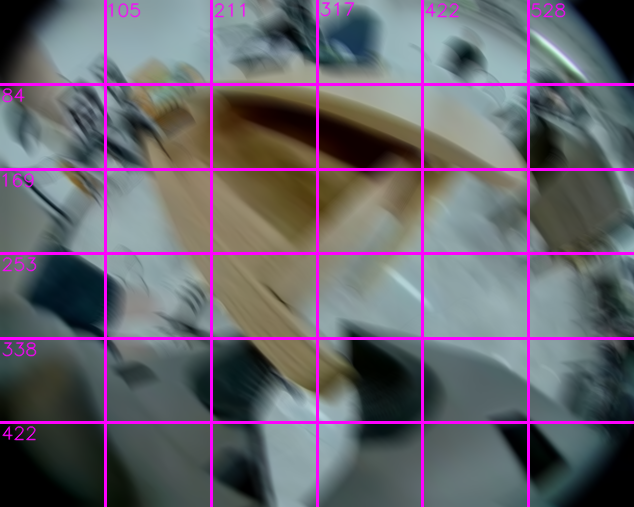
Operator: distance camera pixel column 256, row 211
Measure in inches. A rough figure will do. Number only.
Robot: 6
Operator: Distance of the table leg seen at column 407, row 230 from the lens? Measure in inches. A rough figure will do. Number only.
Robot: 8
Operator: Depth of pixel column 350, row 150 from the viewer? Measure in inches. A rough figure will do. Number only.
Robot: 7
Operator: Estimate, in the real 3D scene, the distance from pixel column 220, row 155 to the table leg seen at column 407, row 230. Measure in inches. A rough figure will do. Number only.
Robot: 12
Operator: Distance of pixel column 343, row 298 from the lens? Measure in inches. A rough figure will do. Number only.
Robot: 18
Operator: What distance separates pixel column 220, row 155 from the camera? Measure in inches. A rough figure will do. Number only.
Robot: 8
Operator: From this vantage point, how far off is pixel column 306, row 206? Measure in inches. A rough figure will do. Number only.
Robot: 6
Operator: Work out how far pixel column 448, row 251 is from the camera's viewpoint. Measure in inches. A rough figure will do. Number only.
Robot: 21
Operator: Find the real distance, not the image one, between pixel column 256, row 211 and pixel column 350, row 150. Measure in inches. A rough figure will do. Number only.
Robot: 6
